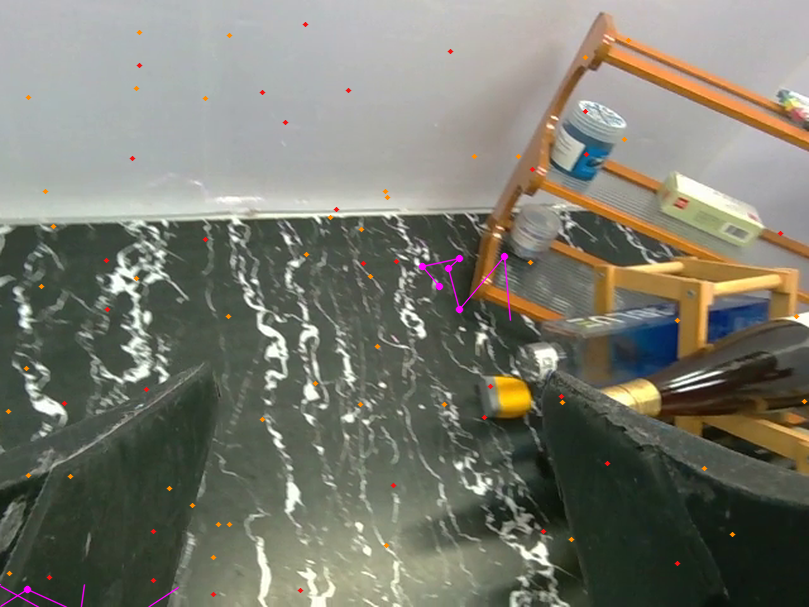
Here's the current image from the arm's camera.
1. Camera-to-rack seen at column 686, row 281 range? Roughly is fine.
about 47 cm
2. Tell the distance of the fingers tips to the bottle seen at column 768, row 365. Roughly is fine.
about 40 cm
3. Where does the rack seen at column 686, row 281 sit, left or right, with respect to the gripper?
right
